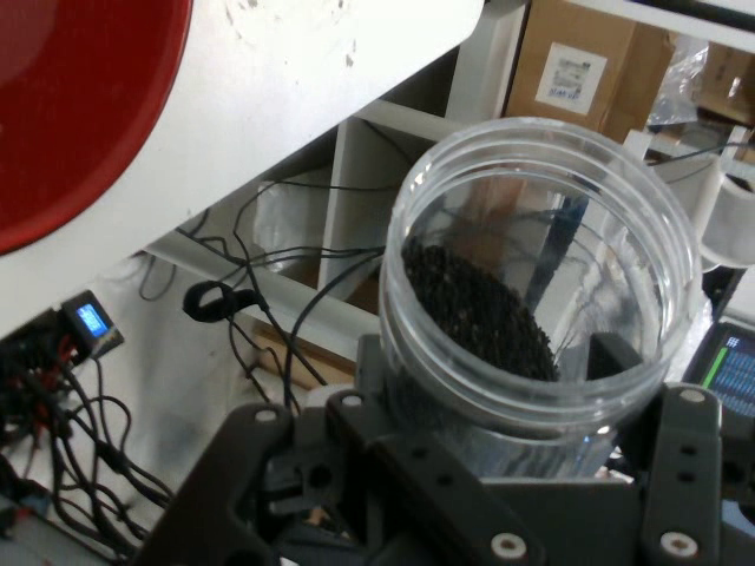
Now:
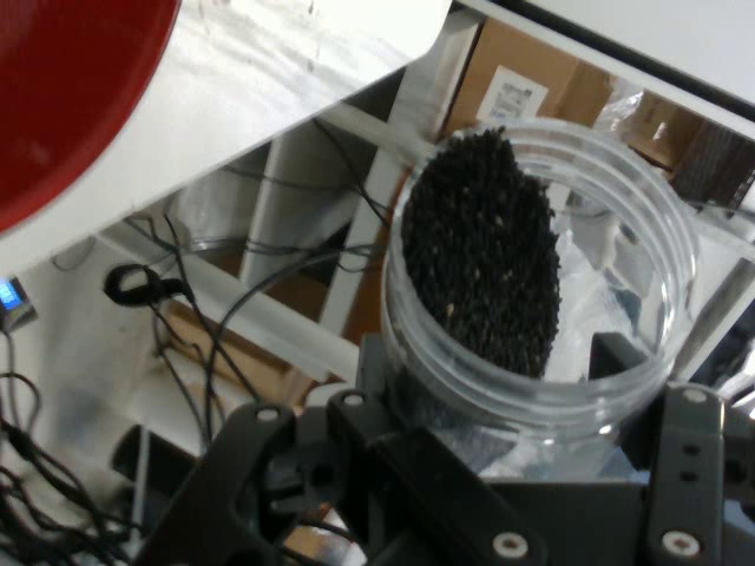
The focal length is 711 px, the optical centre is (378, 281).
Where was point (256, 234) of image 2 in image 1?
[328, 241]
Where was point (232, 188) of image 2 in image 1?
[303, 205]
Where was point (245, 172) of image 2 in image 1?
[311, 185]
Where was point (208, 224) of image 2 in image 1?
[283, 243]
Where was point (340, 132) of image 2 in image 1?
[398, 133]
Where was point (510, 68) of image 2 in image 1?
[564, 44]
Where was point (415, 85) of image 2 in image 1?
[468, 75]
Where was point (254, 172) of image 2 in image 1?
[320, 184]
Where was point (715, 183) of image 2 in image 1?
out of view
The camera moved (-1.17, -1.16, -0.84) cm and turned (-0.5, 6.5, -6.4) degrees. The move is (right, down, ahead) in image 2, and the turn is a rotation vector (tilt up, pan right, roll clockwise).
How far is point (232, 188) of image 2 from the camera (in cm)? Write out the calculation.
Same point in image 1: (303, 205)
Lens distortion: small
With the camera's turn undone = (303, 205) rotated by (0.5, -6.5, 6.4) degrees = (230, 185)
Parallax in y = 185 - 188 = -3 px, too small to triangulate
Depth by eye ≈ 159.1 cm
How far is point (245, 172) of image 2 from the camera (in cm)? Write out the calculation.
Same point in image 1: (311, 185)
Lens distortion: small
With the camera's turn undone = (311, 185) rotated by (0.5, -6.5, 6.4) degrees = (240, 165)
Parallax in y = 165 - 172 = -7 px, too small to triangulate
Depth by eye ≈ 156.5 cm
